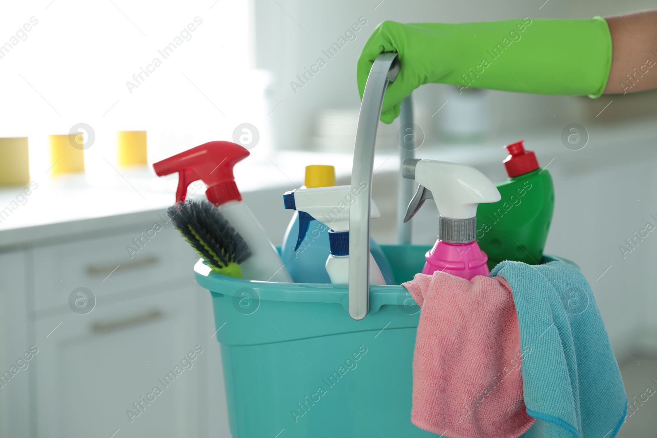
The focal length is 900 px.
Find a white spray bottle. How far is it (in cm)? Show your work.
Location: (453, 213)
Edges: (439, 161), (467, 279)
Size in pixels = √((467 − 439)² + (279 − 161)²) = 121 px
Physical size ≈ 11.3 cm
Distance = focal length × physical size / size in pixels = 900 × 11.3 / 121 = 84.0 cm
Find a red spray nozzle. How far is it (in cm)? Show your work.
Location: (206, 170)
Edges: (155, 170), (248, 155)
Size in pixels = √((248 − 155)² + (170 − 155)²) = 94 px
Physical size ≈ 9.7 cm
Distance = focal length × physical size / size in pixels = 900 × 9.7 / 94 = 92.9 cm
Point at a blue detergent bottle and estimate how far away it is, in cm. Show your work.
Location: (318, 238)
Edges: (305, 167), (329, 282)
Size in pixels = √((329 − 305)² + (282 − 167)²) = 117 px
Physical size ≈ 12.2 cm
Distance = focal length × physical size / size in pixels = 900 × 12.2 / 117 = 93.8 cm
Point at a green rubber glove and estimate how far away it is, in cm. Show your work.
Location: (493, 56)
Edges: (359, 60), (609, 54)
Size in pixels = √((609 − 359)² + (60 − 54)²) = 250 px
Physical size ≈ 25.5 cm
Distance = focal length × physical size / size in pixels = 900 × 25.5 / 250 = 91.8 cm
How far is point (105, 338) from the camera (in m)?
1.37
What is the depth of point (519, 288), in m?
0.77
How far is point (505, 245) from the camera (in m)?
0.93
